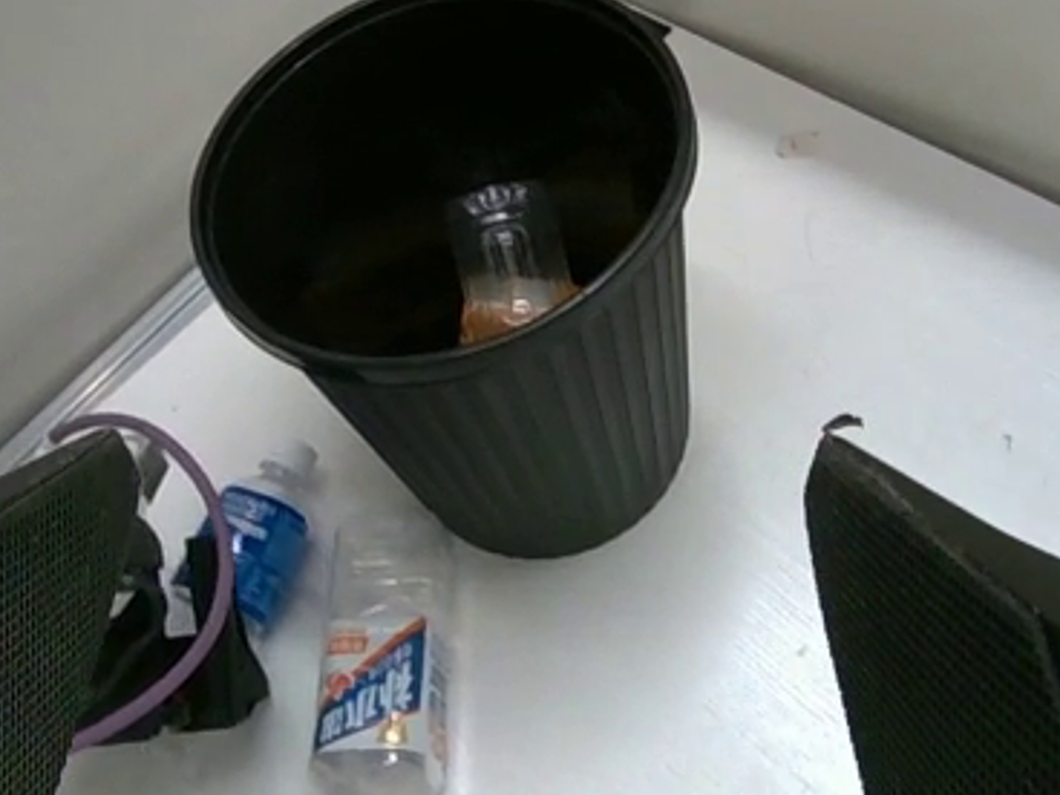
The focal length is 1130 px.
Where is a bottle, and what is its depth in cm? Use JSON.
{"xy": [381, 712], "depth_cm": 59.0}
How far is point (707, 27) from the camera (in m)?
0.889
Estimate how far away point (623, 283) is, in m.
0.461
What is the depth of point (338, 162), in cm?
62.6
